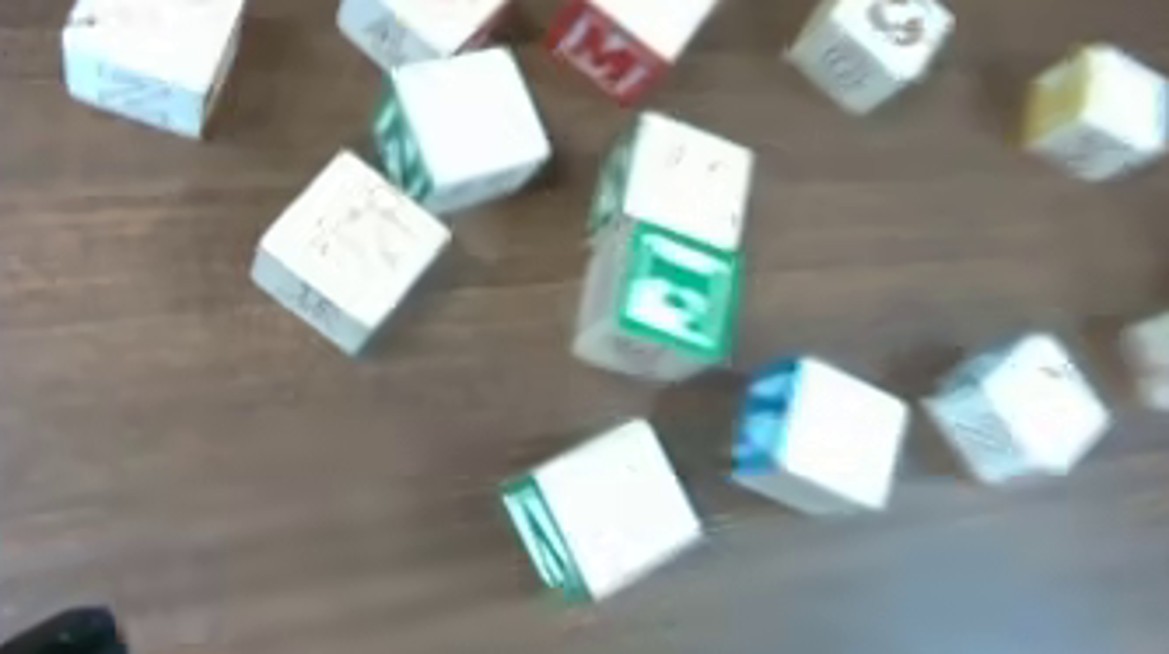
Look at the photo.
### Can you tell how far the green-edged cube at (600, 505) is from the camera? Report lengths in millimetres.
It's about 259 millimetres away.

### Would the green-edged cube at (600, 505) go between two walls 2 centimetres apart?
no

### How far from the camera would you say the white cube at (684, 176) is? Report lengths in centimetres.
Roughly 29.3 centimetres.

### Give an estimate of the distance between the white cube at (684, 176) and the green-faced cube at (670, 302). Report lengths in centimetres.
Estimated: 3.4 centimetres.

